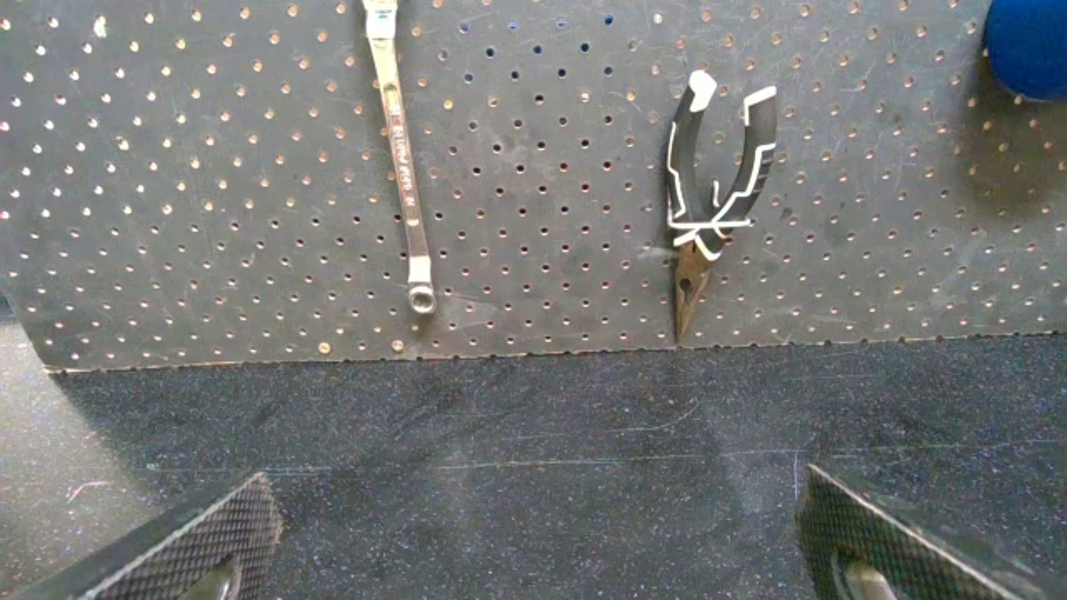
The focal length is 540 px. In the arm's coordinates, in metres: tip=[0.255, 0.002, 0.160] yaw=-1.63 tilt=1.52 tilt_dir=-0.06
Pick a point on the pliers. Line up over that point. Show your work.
Pliers: at (702, 222)
Going straight down, the gripper lands: below the picture
Error right in the picture ≈ 0.092 m
Error up in the picture ≈ 0.243 m
Picture right, in the arm's axes = (cos(yaw), sin(yaw)) = (cos(-1.63), sin(-1.63)) = (-0.059, -0.998)
Picture up, in the arm's axes = (-sin(yaw), cos(yaw)) = (0.998, -0.059)
Move = error right × picture right + error up × picture up = 0.092 × (-0.059, -0.998) + 0.243 × (0.998, -0.059) = (0.237, -0.106) m
Goal = tip + move = (0.255, 0.002) + (0.237, -0.106) = (0.492, -0.104) m
Distance to move = √(0.237² + (-0.106)²) = 0.260 m
Lined up before the move (within 0.02 m)? 0.260 ≥ 0.02, so no
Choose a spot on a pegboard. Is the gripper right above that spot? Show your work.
Pegboard: at (202, 227)
Going straight down, the gripper lands: below the picture
Error right in the picture ≈ -0.218 m
Error up in the picture ≈ 0.240 m
Picture right, in the arm's axes = (cos(yaw), sin(yaw)) = (cos(-1.63), sin(-1.63)) = (-0.059, -0.998)
Picture up, in the arm's axes = (-sin(yaw), cos(yaw)) = (0.998, -0.059)
Move = error right × picture right + error up × picture up = -0.218 × (-0.059, -0.998) + 0.240 × (0.998, -0.059) = (0.252, 0.203) m
Goal = tip + move = (0.255, 0.002) + (0.252, 0.203) = (0.507, 0.205) m
Distance to move = √(0.252² + 0.203²) = 0.324 m
Lined up (within 0.02 m)? 0.324 ≥ 0.02, so no
